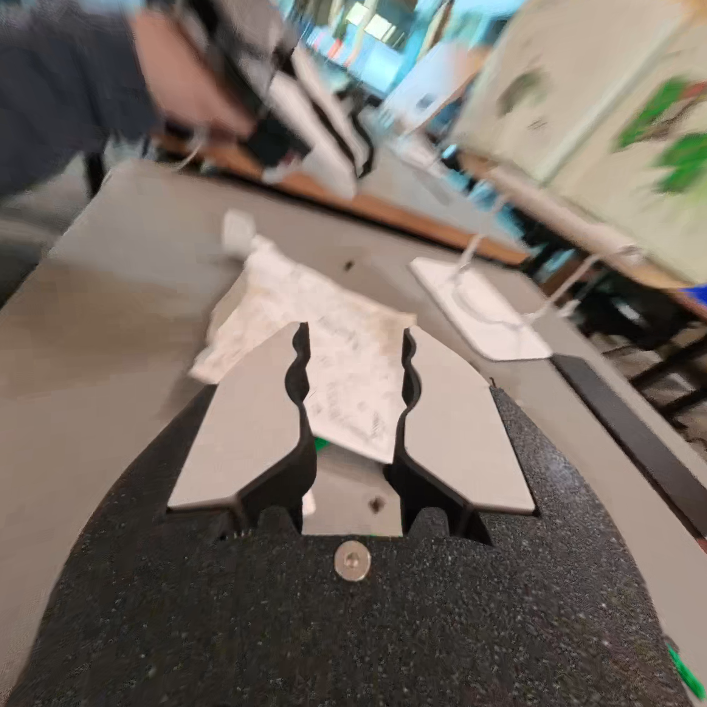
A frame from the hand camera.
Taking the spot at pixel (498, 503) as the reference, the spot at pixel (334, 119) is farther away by 175 millimetres.
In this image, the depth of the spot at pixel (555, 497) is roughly 63 millimetres.
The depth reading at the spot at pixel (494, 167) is 390 millimetres.
